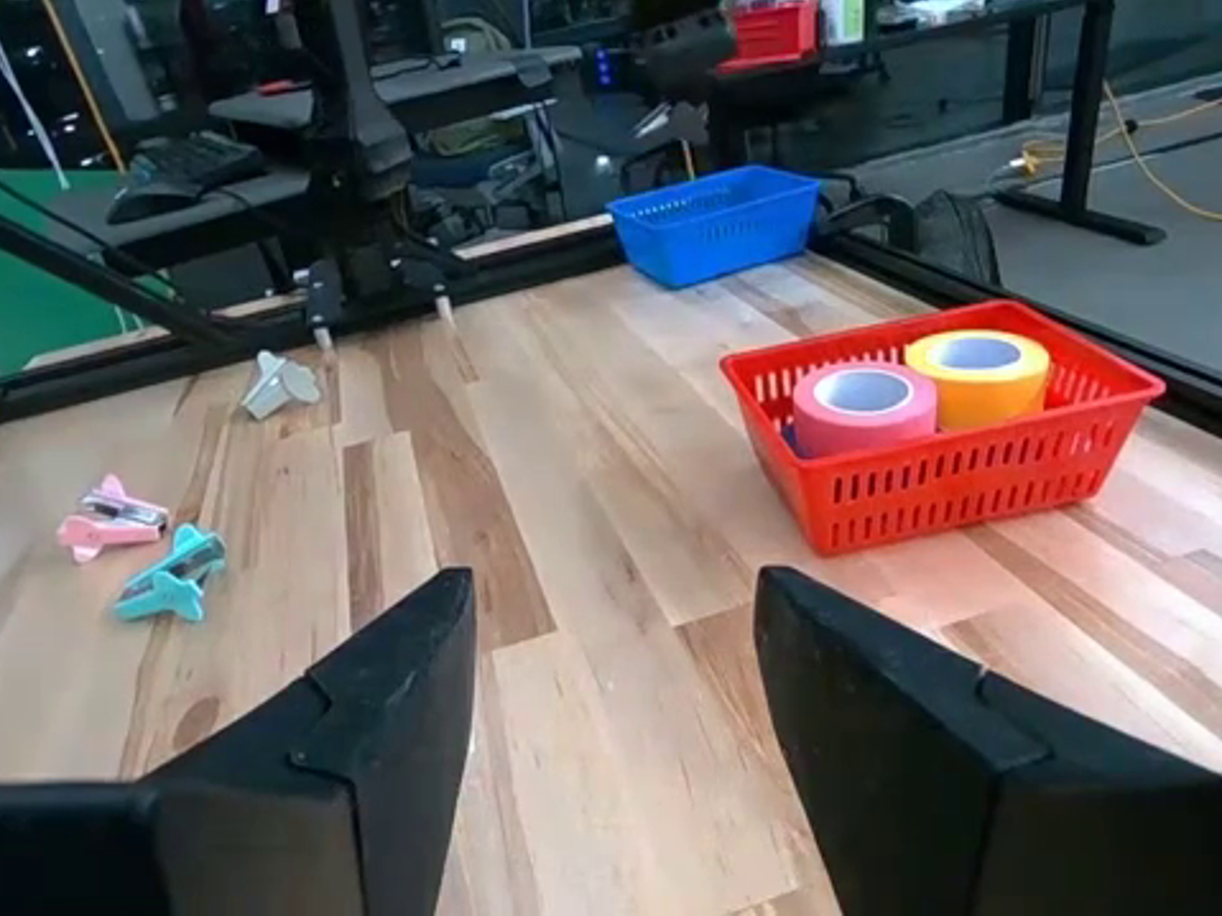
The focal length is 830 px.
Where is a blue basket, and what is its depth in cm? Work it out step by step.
Position in the image: (718, 225)
Endpoints: (625, 250), (814, 199)
Apparent size = √((814 − 625)² + (250 − 199)²) = 196 px
Real size ≈ 16.0 cm
Depth = focal length × real size ÷ apparent size = 830 × 16.0 ÷ 196 = 67.8 cm
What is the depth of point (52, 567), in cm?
47.4
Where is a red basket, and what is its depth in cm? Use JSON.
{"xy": [1029, 465], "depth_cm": 34.1}
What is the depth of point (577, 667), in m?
0.329
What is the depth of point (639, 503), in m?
0.420
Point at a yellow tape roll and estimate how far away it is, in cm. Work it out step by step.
Position in the image: (983, 366)
Endpoints: (937, 384), (1049, 362)
Apparent size = √((1049 − 937)² + (384 − 362)²) = 114 px
Real size ≈ 4.8 cm
Depth = focal length × real size ÷ apparent size = 830 × 4.8 ÷ 114 = 34.9 cm
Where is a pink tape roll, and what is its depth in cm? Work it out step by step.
Position in the image: (866, 404)
Endpoints: (794, 416), (936, 396)
Apparent size = √((936 − 794)² + (416 − 396)²) = 143 px
Real size ≈ 5.8 cm
Depth = focal length × real size ÷ apparent size = 830 × 5.8 ÷ 143 = 33.7 cm
